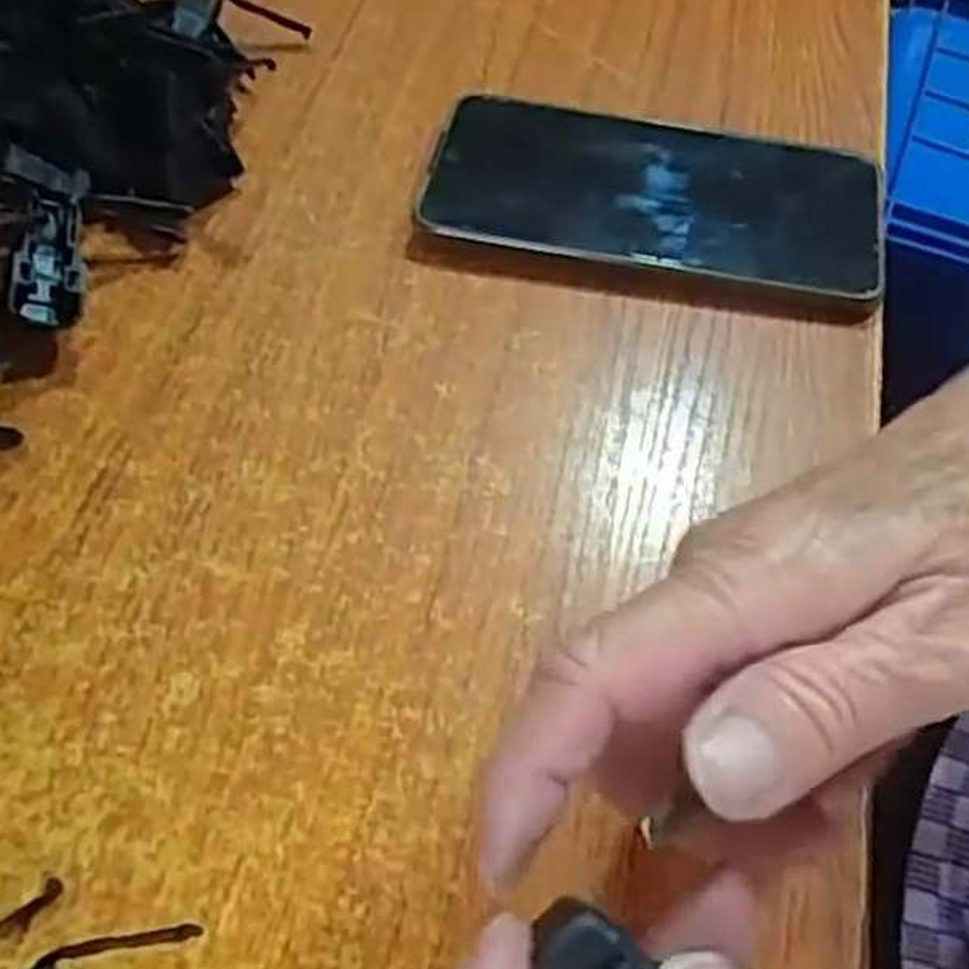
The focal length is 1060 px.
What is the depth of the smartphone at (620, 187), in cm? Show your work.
Opposite edges: (431, 160), (881, 234)
True size across the line of sight ≈ 16.8 cm
Size in pixels = √((881 - 431)² + (234 - 160)²) = 456 px
Depth = focal length · true size / size in pixels = 1060 · 16.8 / 456 = 39.1 cm
